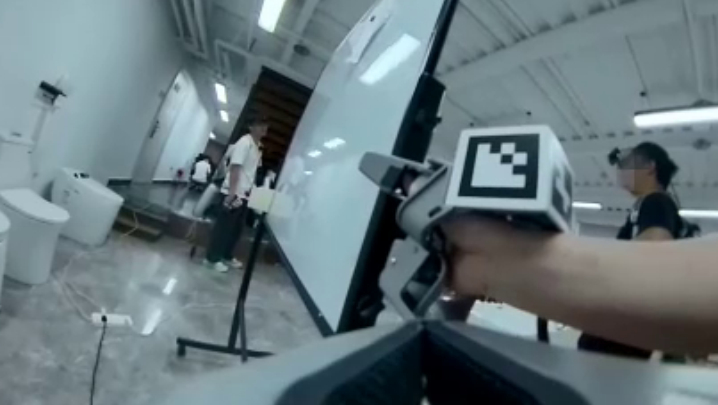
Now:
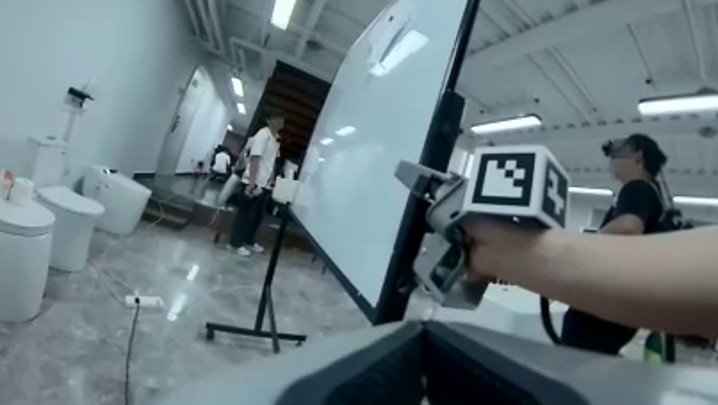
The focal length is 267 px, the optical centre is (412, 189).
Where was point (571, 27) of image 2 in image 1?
[568, 38]
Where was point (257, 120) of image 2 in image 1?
[239, 127]
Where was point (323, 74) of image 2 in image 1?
[308, 81]
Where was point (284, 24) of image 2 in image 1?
[271, 26]
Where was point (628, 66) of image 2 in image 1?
[622, 79]
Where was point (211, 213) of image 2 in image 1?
[187, 224]
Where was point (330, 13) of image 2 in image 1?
[320, 17]
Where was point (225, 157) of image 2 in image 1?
[205, 166]
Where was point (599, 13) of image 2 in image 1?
[597, 24]
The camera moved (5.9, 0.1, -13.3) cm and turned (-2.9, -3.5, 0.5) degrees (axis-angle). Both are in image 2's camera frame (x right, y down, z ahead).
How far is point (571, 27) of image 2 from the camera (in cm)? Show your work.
Same point in image 1: (568, 38)
Lens distortion: too large to triangulate
Depth ≈ 172.1 cm
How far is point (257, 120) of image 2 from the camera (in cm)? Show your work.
Same point in image 1: (239, 127)
Lens distortion: too large to triangulate
Depth ≈ 413.7 cm
